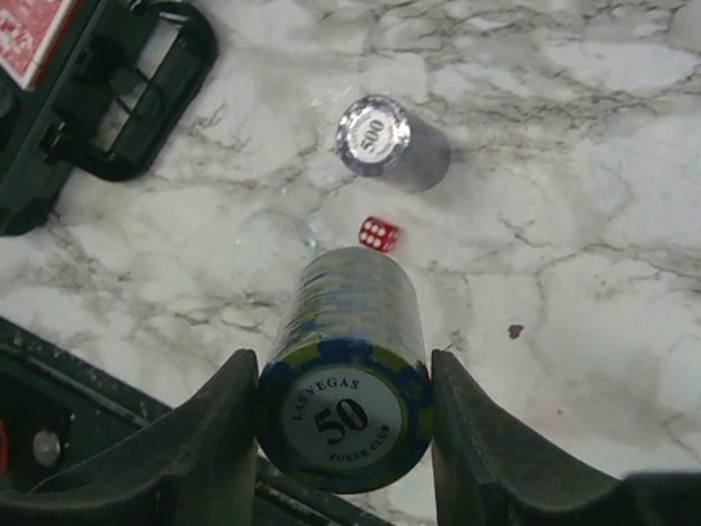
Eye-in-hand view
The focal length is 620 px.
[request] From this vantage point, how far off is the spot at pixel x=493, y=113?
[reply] About 344 millimetres.
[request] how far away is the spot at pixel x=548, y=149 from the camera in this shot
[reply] About 330 millimetres.
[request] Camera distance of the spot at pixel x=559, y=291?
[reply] About 327 millimetres.
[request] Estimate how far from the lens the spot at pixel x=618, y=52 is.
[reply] About 315 millimetres.
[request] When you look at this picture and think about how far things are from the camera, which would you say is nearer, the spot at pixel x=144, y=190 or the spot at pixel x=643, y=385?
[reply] The spot at pixel x=643, y=385.
